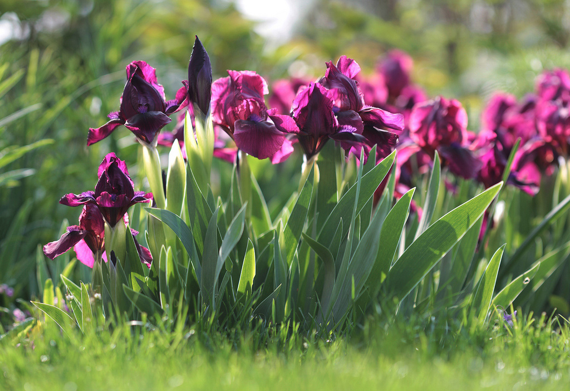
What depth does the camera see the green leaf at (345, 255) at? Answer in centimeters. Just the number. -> 42.4
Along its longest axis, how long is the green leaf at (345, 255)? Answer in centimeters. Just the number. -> 13.0
